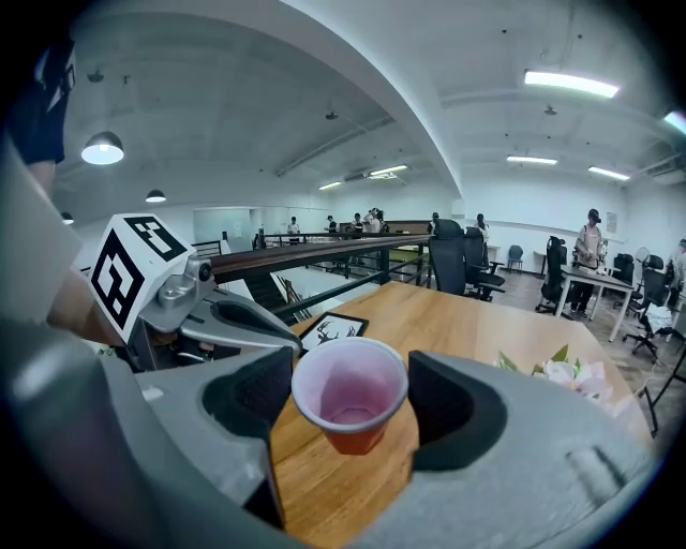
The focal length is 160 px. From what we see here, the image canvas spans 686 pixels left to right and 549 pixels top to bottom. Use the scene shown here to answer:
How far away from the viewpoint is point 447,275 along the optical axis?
113.8cm

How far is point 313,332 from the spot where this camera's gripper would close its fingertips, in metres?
0.360

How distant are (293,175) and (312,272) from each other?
434.0cm

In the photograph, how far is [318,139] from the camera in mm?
3554

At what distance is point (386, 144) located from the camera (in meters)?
3.591

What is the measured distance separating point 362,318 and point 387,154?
523.6 cm

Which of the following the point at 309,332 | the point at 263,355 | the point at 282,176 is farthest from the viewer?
the point at 282,176

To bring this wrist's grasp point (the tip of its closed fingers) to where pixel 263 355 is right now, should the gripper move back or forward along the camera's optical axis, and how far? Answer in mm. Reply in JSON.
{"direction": "back", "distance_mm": 37}

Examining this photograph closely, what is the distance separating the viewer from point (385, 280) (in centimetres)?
112.3

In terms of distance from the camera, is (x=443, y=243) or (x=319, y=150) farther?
(x=319, y=150)

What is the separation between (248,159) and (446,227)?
5917 mm

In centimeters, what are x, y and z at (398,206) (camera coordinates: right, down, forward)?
(188.2, -232.9, 557.9)

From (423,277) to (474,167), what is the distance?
181.91 inches

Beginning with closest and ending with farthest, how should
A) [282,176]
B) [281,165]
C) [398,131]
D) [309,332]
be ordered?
[309,332] < [398,131] < [281,165] < [282,176]

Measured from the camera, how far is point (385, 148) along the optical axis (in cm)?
383.3

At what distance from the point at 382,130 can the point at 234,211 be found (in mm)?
5391

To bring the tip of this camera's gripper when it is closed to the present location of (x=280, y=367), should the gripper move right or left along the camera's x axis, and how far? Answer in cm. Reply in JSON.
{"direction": "left", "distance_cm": 2.7}

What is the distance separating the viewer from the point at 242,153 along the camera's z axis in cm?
375.4

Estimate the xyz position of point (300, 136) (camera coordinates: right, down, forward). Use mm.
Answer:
(-1175, -3393, 3366)

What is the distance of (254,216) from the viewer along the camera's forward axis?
18.096 ft

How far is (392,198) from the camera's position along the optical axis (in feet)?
18.491

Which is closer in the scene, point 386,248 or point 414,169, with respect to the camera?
point 386,248

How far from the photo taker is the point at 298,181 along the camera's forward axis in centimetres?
610.6

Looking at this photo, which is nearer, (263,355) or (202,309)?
(263,355)

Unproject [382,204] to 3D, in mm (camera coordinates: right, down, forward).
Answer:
(1361, -2535, 5934)

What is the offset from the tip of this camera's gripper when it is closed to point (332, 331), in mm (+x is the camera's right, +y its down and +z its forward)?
(-33, 123, 336)

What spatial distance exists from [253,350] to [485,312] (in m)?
0.736
